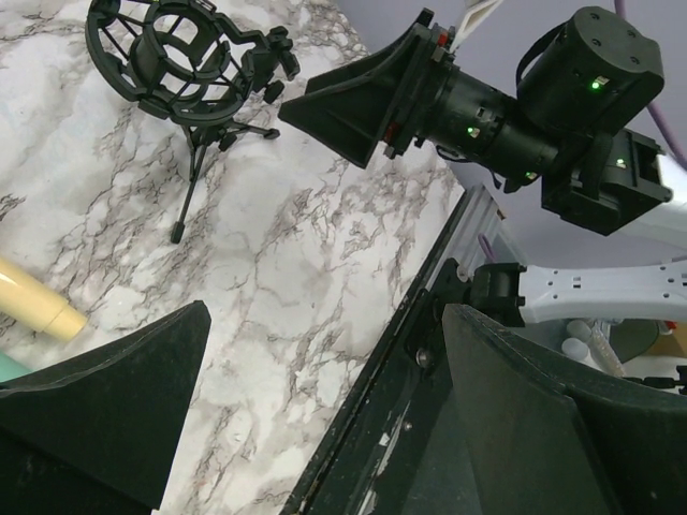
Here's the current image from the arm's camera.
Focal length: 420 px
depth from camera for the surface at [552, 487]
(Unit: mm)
75 millimetres.
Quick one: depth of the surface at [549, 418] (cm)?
8 centimetres.
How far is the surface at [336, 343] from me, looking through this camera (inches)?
21 inches.
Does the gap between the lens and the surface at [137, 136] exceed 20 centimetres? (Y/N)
Y.
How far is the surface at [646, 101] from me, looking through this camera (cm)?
26 centimetres.
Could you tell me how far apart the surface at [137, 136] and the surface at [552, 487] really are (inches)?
18 inches.
